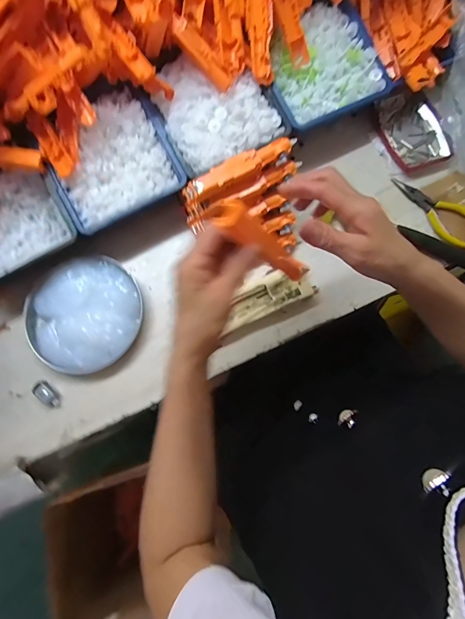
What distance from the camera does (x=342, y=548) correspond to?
0.512m

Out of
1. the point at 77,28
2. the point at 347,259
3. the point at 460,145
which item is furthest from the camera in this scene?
the point at 460,145

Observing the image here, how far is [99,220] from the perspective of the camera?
1.289 ft

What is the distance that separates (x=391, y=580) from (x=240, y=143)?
0.649 m

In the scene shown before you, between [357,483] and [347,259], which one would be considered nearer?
[347,259]

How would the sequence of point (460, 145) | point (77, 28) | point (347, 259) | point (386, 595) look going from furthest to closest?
point (386, 595) > point (460, 145) > point (77, 28) > point (347, 259)

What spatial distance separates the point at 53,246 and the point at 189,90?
0.255 m

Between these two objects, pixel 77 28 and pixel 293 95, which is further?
pixel 293 95

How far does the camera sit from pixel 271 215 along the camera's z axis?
1.319 feet

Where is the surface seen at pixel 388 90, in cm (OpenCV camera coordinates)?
(20.2, -28.5, 42.7)

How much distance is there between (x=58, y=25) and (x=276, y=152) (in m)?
0.280

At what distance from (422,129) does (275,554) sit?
658 millimetres

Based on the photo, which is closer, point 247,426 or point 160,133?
point 160,133

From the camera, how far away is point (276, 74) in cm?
41.9

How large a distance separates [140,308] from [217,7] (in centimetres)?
35.8

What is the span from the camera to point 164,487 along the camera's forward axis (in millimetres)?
290

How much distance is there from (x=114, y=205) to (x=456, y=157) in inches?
17.37

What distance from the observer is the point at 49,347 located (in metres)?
0.406

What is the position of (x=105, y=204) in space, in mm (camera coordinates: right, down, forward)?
(-155, -128, 401)

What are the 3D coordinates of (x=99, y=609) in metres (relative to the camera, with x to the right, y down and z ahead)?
(-0.244, 0.554, 0.606)

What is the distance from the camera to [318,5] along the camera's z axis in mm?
426

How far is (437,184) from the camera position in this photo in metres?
0.452

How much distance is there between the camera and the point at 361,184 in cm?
45.5
